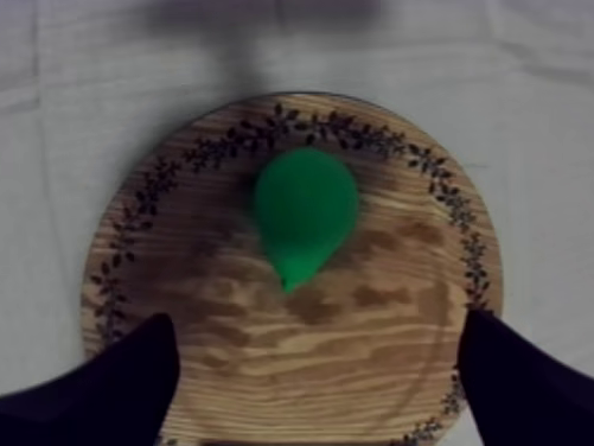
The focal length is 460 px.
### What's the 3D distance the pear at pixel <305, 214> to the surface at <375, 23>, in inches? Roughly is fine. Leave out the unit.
6

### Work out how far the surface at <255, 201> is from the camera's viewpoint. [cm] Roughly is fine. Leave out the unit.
26

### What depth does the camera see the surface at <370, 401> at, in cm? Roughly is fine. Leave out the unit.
33

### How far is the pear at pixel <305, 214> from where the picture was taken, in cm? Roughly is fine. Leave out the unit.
25

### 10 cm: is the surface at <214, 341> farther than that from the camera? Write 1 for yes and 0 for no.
1

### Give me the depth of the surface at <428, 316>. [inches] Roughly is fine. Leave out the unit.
13

